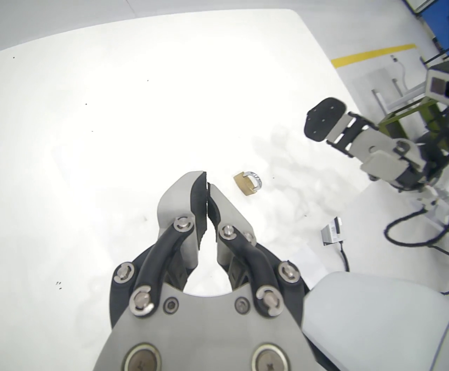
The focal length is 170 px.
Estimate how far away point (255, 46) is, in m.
0.41
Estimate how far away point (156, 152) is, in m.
0.30
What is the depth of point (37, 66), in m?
0.26
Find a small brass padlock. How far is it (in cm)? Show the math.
Position in the image: (248, 182)
Opposite edges: (242, 171), (255, 192)
Apparent size = √((255 − 242)² + (192 − 171)²) = 25 px
Real size ≈ 4.8 cm
Distance = focal length × real size / apparent size = 170 × 4.8 / 25 = 32.6 cm
